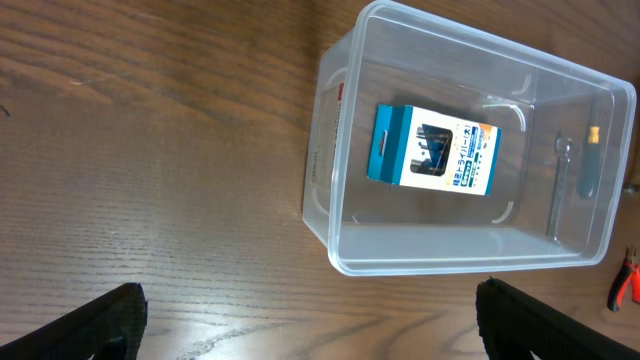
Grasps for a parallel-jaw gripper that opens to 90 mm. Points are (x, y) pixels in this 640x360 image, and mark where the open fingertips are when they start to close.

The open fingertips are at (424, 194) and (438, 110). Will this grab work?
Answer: Yes

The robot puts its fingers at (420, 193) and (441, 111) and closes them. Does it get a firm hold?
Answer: Yes

